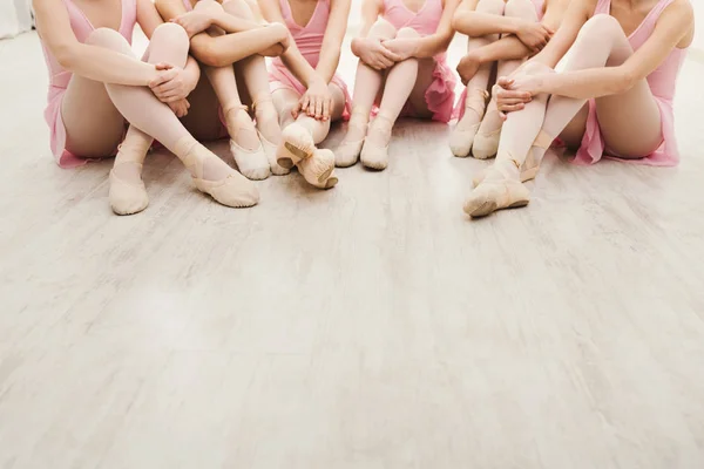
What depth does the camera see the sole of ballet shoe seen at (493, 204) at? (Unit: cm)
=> 226cm
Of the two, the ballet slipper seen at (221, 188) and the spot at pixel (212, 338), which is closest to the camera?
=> The spot at pixel (212, 338)
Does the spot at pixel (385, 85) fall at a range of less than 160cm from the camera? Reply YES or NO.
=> NO
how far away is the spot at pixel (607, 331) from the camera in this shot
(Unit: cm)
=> 185cm
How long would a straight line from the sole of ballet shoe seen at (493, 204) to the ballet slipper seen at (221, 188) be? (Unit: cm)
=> 67cm
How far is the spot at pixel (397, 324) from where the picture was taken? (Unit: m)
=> 1.88m
